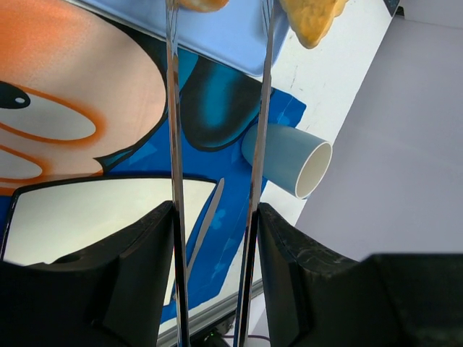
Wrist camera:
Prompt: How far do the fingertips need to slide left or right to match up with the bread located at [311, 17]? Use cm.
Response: The lateral move that lines the hand up with the bread located at [311, 17] is 9 cm right.

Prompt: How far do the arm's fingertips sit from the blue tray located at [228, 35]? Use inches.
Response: Distance from the claw tips to the blue tray located at [228, 35] is estimated at 9 in.

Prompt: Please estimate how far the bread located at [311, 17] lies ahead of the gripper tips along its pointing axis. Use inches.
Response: In the pointing direction, the distance still to close between the jaws and the bread located at [311, 17] is 9 in.

